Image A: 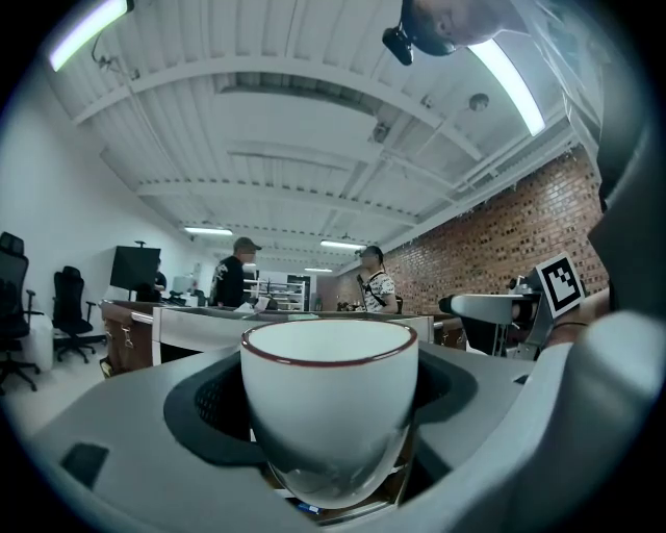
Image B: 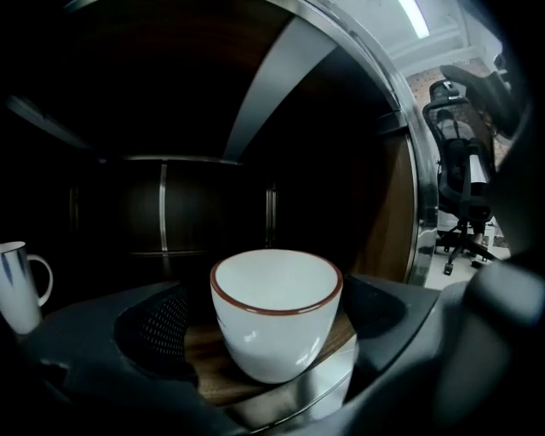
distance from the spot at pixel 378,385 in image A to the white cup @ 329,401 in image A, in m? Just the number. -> 0.03
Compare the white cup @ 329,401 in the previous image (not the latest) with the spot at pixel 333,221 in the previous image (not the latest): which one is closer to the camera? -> white cup @ 329,401 in the previous image (not the latest)
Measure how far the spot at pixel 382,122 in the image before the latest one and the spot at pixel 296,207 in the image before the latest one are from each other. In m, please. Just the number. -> 2.15
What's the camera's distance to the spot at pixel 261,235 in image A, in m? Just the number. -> 3.99
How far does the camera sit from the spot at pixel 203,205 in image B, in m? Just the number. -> 0.39
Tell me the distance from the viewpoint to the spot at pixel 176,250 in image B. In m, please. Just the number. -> 0.35
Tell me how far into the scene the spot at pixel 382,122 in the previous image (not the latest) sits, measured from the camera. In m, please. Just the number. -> 1.29
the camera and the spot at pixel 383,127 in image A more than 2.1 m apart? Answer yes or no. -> No.
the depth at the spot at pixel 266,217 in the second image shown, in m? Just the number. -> 0.49
